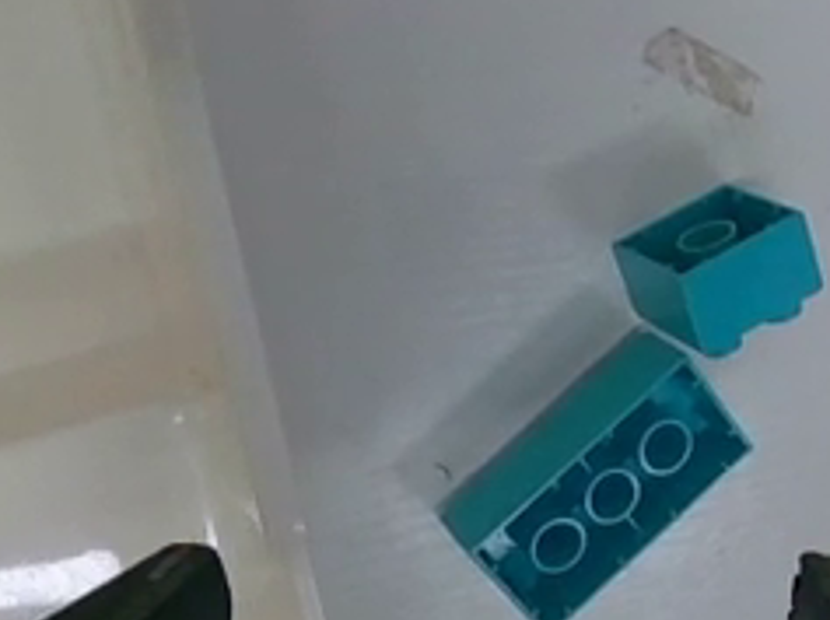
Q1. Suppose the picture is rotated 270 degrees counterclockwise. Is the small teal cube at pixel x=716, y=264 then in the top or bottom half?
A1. Bottom.

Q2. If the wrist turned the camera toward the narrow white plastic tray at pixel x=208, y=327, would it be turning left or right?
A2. Left.

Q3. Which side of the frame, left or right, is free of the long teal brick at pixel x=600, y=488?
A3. Left.

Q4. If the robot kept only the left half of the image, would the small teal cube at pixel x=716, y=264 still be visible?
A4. No.

